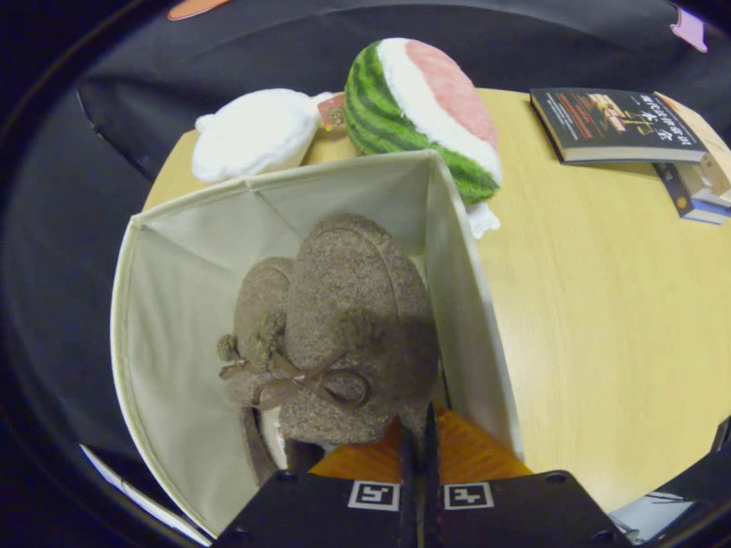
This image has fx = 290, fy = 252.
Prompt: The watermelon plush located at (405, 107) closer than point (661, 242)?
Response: yes

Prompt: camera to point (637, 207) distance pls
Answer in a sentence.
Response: That's 26.0 centimetres.

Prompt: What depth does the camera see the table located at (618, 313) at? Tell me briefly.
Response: Roughly 22.2 centimetres.

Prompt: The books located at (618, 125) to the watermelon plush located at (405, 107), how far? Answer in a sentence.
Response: It comes to 32.8 centimetres.

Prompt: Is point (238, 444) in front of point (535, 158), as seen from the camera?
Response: yes

